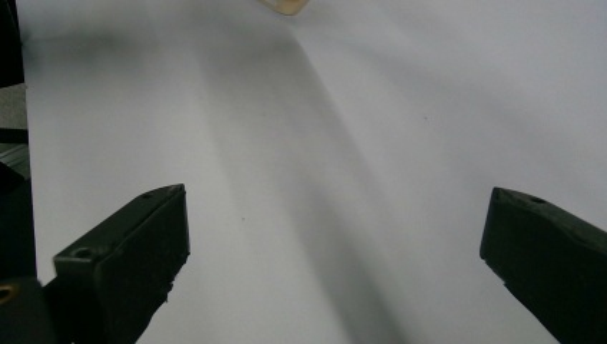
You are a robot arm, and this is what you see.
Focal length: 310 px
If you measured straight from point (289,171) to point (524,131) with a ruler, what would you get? 13.7 centimetres
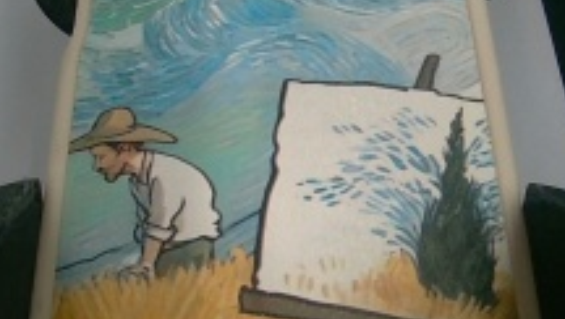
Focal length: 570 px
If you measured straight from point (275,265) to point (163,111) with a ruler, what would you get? 3.0 centimetres
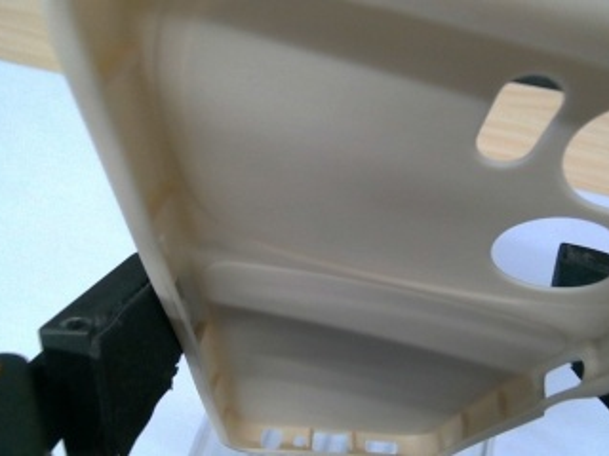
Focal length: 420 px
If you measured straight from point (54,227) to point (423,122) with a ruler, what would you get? 31.3 centimetres
